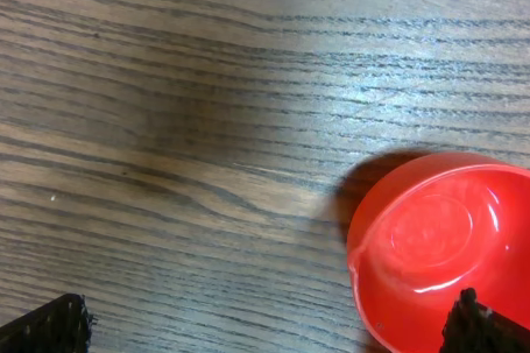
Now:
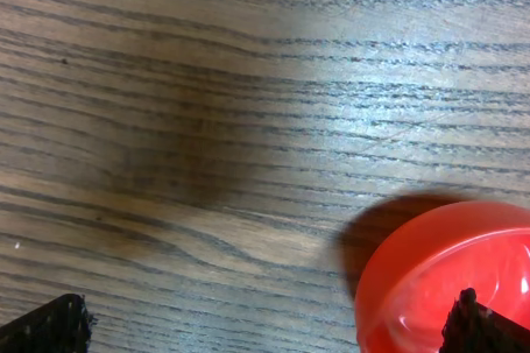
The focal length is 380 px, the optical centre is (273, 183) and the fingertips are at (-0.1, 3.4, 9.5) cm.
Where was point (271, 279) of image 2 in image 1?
[274, 227]
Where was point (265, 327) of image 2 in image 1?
[268, 272]
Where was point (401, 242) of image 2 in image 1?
[384, 186]
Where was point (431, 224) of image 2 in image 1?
[408, 170]
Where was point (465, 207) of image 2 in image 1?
[436, 156]
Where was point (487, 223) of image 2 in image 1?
[453, 164]
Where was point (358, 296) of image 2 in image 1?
[348, 242]
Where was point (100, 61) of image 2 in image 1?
[127, 35]
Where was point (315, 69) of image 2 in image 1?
[312, 42]
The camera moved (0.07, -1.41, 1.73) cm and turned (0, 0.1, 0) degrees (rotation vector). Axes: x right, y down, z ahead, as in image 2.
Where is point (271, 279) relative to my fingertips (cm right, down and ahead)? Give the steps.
Match in image 1: (274, 227)
Lens distortion: small
Corrected for the turn = (274, 227) rotated by (0, -0.1, 0) degrees = (273, 227)
Disparity in y = 227 - 279 = -52 px
Pixels from centre = 227 - 183 = 44 px
Depth = (focal length * move down - pixels from centre * move ahead) / disparity = (380 * (-1.41) - 44 * 1.73) / (-52) = (-535.8 - 76.12) / (-52) = -611.92 / (-52) = 11.8 cm
Right of the camera = (x - centre x) * depth / focal length = (271 - 273) * 11.8 / 380 = -0.1 cm
Down from the camera = (y - centre y) * depth / focal length = (279 - 183) * 11.8 / 380 = 3.0 cm
Offset = (right, down, depth) - fingertips = (-0.1, 3.0, 11.8) - (-0.1, 3.4, 9.5) = (0.0, -0.4, 2.3) cm
Would closing now pinch that exact spot? no
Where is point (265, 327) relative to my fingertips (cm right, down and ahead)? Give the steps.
Match in image 1: (268, 272)
Lens distortion: small
Corrected for the turn = (268, 272) rotated by (0, -0.1, 0) degrees = (267, 272)
Disparity in y = 272 - 327 = -55 px
Pixels from centre = 272 - 183 = 89 px
Depth = (focal length * move down - pixels from centre * move ahead) / disparity = (380 * (-1.41) - 89 * 1.73) / (-55) = (-535.8 - 153.97) / (-55) = -689.77 / (-55) = 12.5 cm
Right of the camera = (x - centre x) * depth / focal length = (265 - 273) * 12.5 / 380 = -0.3 cm
Down from the camera = (y - centre y) * depth / focal length = (327 - 183) * 12.5 / 380 = 4.7 cm
Offset = (right, down, depth) - fingertips = (-0.3, 4.7, 12.5) - (-0.1, 3.4, 9.5) = (-0.2, 1.3, 3.0) cm
Would closing now pinch that exact spot? no
